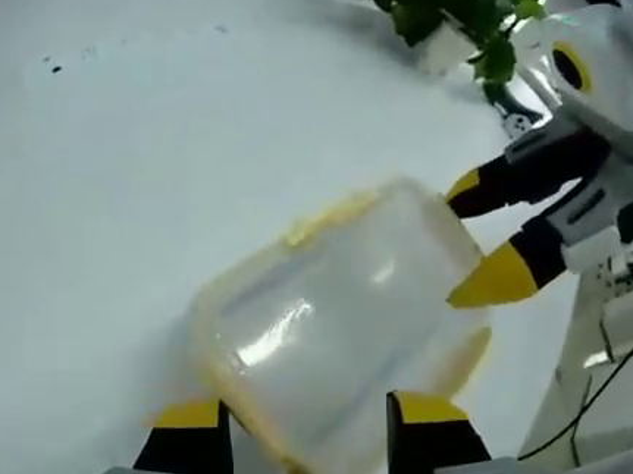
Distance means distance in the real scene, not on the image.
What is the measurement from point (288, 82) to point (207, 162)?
0.15 metres

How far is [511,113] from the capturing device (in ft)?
1.97

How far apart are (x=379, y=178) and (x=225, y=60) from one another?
0.21 meters

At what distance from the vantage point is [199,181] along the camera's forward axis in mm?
220

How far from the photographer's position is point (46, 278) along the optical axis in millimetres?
141

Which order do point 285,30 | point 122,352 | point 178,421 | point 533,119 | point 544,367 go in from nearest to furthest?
point 178,421 < point 122,352 < point 544,367 < point 285,30 < point 533,119

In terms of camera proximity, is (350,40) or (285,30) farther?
(350,40)

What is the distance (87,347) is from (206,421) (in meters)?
0.11

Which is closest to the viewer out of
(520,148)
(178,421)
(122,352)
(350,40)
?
(178,421)

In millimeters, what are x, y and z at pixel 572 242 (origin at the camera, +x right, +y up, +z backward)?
(118, -1, -109)

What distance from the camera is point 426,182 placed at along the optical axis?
33.5 centimetres

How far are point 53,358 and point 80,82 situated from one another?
25.2cm

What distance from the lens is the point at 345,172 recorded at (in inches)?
11.27

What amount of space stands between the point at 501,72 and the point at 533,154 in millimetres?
423

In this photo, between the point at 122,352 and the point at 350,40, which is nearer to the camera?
the point at 122,352

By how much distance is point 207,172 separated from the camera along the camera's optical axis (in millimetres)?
226

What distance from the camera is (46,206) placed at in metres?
0.16

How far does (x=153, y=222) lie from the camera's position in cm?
19.1

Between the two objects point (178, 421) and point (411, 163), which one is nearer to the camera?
point (178, 421)

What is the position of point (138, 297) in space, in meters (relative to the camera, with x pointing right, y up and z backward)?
(-0.108, -0.036, -0.166)

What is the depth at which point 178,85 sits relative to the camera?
0.26 meters

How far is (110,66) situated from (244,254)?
25.1 cm

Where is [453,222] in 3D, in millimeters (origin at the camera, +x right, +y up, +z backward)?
(94, 11, -202)
